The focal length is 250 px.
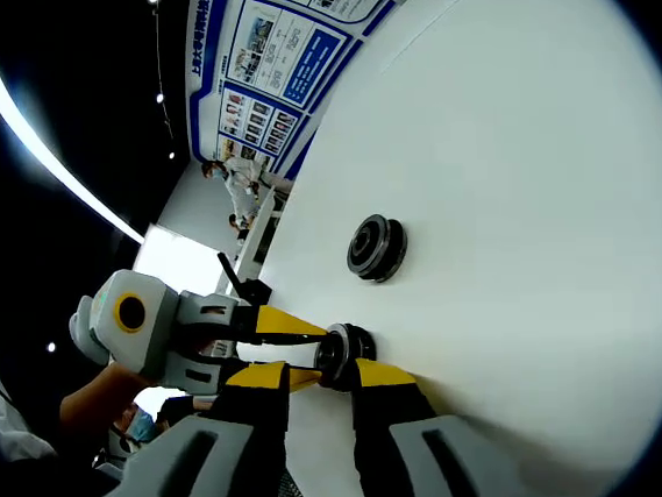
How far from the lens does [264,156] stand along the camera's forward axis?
3490 mm

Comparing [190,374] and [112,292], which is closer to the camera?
[112,292]

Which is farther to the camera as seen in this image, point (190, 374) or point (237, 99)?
point (237, 99)

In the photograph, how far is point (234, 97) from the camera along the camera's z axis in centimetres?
242.1

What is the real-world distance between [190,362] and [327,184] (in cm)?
32.0

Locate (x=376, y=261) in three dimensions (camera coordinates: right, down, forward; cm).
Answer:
(2.7, 0.7, 14.2)

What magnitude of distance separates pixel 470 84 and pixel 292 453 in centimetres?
32.5

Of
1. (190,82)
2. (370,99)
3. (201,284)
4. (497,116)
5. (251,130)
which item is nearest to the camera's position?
(497,116)

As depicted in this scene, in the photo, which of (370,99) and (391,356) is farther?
(370,99)

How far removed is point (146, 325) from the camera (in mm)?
123

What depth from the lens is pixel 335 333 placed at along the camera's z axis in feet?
0.473

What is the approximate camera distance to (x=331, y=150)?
477 mm

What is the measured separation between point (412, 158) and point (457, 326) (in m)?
0.137

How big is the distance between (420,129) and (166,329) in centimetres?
25.7

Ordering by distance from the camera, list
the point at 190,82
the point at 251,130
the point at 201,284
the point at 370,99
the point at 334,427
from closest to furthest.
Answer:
the point at 334,427
the point at 370,99
the point at 190,82
the point at 251,130
the point at 201,284

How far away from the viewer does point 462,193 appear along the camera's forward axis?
0.119 meters

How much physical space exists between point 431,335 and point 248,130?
354.1 cm

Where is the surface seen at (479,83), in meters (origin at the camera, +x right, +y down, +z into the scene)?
(0.109, -0.118, 0.123)

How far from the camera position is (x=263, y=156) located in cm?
349.5

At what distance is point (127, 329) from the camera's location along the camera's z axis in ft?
0.376

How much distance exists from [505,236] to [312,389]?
17.2cm

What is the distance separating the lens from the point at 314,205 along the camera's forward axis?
1.342 ft

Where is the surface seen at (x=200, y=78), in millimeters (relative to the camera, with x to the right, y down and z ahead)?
(-1548, -2061, 2138)
